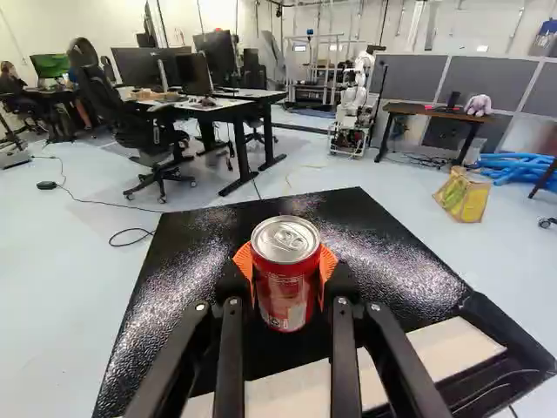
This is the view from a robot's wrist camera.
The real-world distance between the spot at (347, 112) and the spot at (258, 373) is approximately 303.6 centimetres.
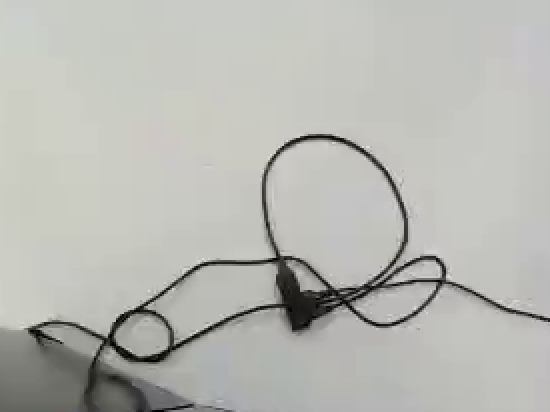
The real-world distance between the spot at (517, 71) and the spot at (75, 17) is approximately 98.1 centimetres.
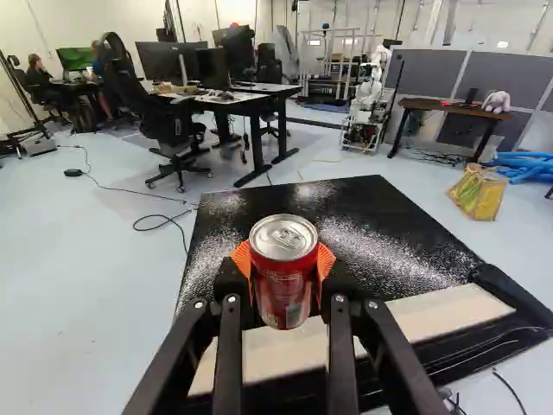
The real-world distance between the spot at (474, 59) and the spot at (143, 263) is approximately 386.4 centimetres.
